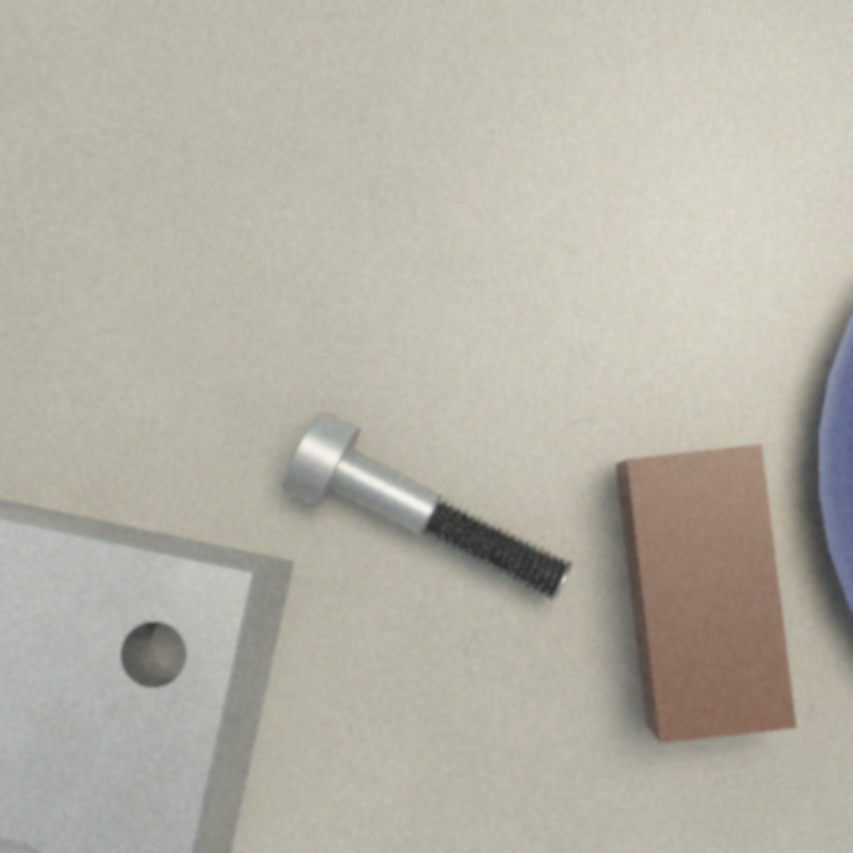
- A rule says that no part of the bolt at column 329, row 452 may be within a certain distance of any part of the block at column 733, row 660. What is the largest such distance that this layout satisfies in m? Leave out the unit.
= 0.012
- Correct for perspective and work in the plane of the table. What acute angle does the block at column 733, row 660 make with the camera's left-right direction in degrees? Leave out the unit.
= 84
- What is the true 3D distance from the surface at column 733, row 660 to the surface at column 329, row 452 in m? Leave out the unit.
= 0.091
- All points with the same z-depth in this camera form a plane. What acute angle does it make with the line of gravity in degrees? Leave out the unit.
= 86
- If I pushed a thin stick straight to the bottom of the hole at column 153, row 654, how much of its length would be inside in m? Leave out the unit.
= 0.024
